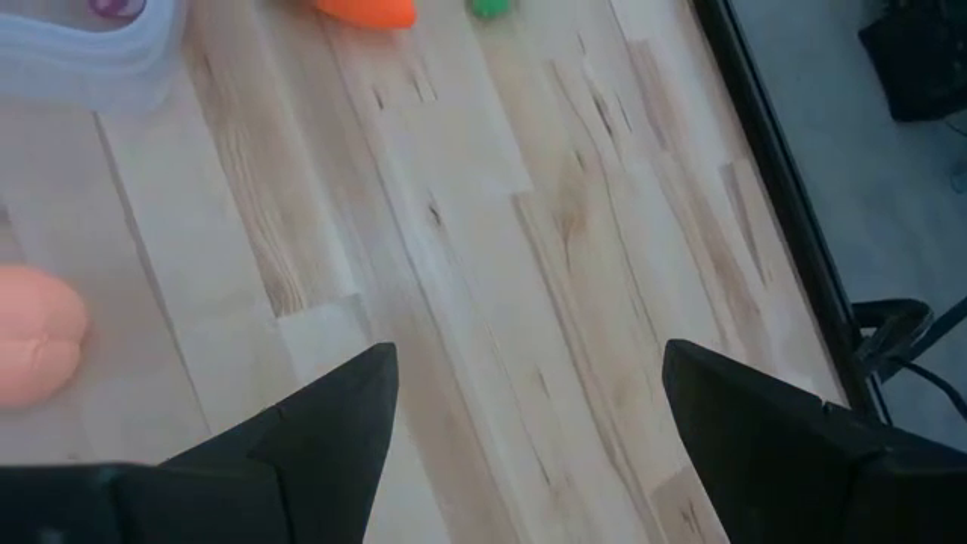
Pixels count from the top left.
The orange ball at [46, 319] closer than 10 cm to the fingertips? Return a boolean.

false

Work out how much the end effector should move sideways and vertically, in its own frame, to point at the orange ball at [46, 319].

left: 17.6 cm, then down: 2.4 cm

